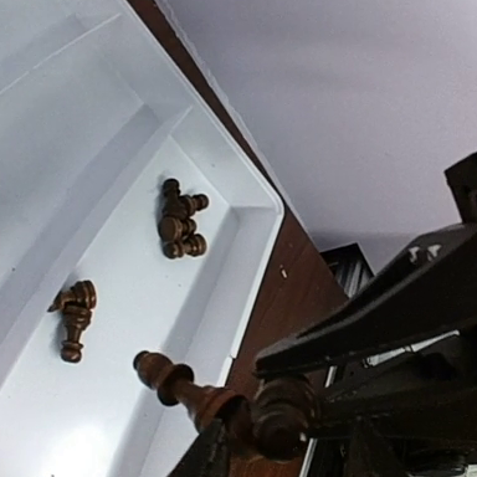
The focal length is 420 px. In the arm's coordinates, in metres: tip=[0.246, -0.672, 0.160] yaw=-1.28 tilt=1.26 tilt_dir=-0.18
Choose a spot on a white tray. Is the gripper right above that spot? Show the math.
White tray: pixel (39, 117)
Where the gripper would land: (50, 426)
Gap right in the picture ≈ -0.059 m
Gap up in the picture ≈ 0.151 m
Picture right, in the arm's axes = (cos(yaw), sin(yaw)) = (cos(-1.28), sin(-1.28)) = (0.287, -0.958)
Picture up, in the arm's axes = (-sin(yaw), cos(yaw)) = (0.958, 0.287)
Move = gap right * picture right + gap up * picture up = -0.059 * (0.287, -0.958) + 0.151 * (0.958, 0.287) = (0.128, 0.100) m
Goal = tip + move = (0.246, -0.672) + (0.128, 0.100) = (0.374, -0.572) m
Distance to move = sqrt(0.128^2 + 0.100^2) = 0.162 m
Lined up (within 0.02 m)? 0.162 >= 0.02, so no
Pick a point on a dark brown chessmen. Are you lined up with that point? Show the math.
Dark brown chessmen: pixel (77, 302)
Where the gripper would land: (50, 426)
Gap right in the picture ≈ -0.004 m
Gap up in the picture ≈ 0.062 m
Picture right, in the arm's axes = (cos(yaw), sin(yaw)) = (cos(-1.28), sin(-1.28)) = (0.287, -0.958)
Picture up, in the arm's axes = (-sin(yaw), cos(yaw)) = (0.958, 0.287)
Move = gap right * picture right + gap up * picture up = -0.004 * (0.287, -0.958) + 0.062 * (0.958, 0.287) = (0.058, 0.022) m
Goal = tip + move = (0.246, -0.672) + (0.058, 0.022) = (0.304, -0.650) m
Distance to move = sqrt(0.058^2 + 0.022^2) = 0.062 m
Lined up (within 0.02 m)? 0.062 >= 0.02, so no
